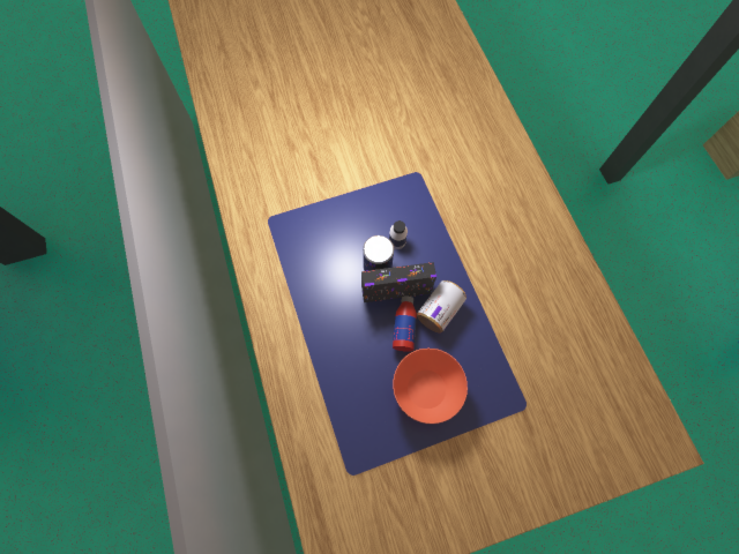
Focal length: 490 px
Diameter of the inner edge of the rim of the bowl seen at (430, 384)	16 centimeters
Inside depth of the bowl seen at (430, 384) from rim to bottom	7 centimeters
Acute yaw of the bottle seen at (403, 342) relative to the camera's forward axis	6°
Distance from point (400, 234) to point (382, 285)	16 centimeters
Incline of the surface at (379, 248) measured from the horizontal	0°
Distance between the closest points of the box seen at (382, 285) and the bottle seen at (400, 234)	10 centimeters
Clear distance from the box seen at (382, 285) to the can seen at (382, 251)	2 centimeters
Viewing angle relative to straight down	21°
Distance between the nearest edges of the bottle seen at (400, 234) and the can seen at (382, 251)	3 centimeters
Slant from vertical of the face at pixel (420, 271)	89°
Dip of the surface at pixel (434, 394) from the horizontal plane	0°
